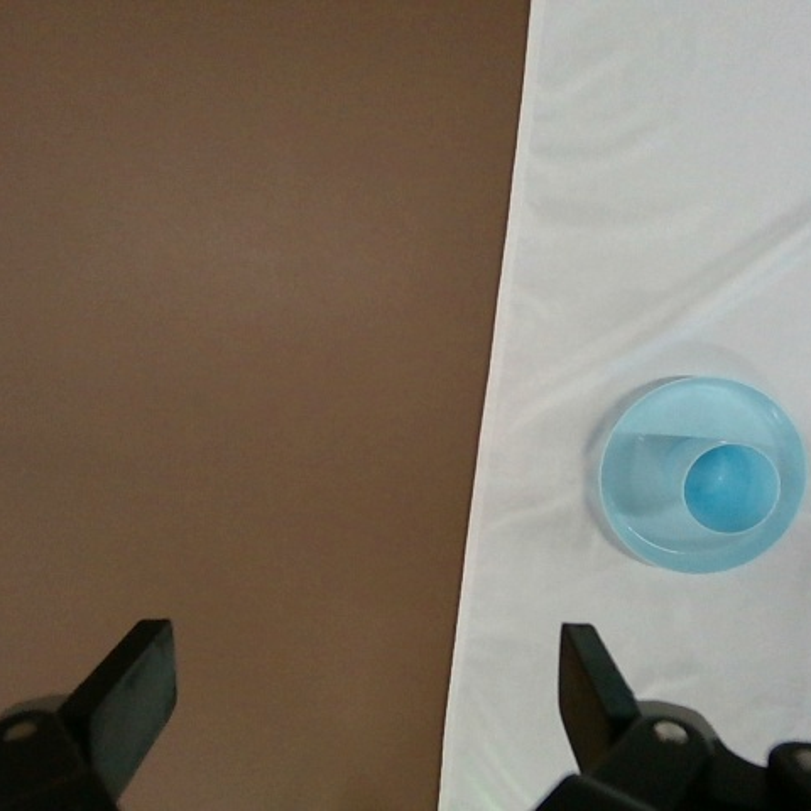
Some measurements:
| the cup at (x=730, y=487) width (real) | 0.188 m |
